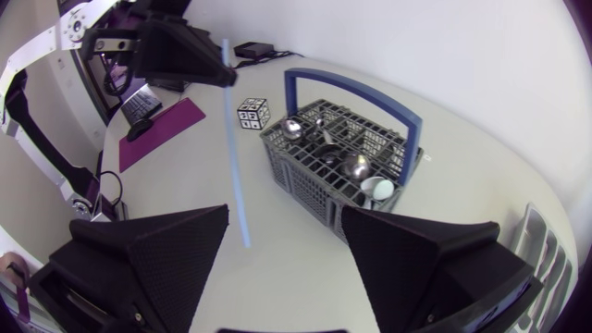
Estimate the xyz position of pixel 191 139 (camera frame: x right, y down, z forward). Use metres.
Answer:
(-0.281, -0.049, 0.569)

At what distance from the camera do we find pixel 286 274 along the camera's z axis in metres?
0.284

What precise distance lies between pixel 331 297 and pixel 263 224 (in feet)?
0.560

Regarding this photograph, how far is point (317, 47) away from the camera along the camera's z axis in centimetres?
83.1

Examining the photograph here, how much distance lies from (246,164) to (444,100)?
0.628m

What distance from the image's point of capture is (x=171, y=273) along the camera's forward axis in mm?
57

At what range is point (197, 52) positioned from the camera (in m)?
0.121

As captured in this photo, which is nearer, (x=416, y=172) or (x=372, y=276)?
(x=372, y=276)

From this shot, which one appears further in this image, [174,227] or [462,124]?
[462,124]

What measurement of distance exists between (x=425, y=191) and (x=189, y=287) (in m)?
0.412

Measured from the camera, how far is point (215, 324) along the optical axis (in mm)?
229

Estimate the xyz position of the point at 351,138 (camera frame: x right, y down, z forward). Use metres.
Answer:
(0.096, -0.026, 0.306)

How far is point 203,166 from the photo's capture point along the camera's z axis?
47.6cm

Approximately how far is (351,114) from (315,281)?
0.277m

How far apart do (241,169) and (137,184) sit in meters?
0.314

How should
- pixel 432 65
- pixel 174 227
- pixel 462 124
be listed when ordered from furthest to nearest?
pixel 432 65 → pixel 462 124 → pixel 174 227

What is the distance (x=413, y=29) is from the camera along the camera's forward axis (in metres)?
0.470

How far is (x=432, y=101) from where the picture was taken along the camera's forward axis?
55.9 centimetres

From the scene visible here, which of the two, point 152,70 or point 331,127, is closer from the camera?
point 152,70

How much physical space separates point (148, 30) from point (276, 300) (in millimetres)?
348

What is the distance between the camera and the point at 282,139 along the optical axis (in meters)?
0.318

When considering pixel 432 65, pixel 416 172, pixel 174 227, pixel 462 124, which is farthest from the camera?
pixel 432 65

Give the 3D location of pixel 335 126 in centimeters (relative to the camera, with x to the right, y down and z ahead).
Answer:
(7.5, -4.7, 32.3)
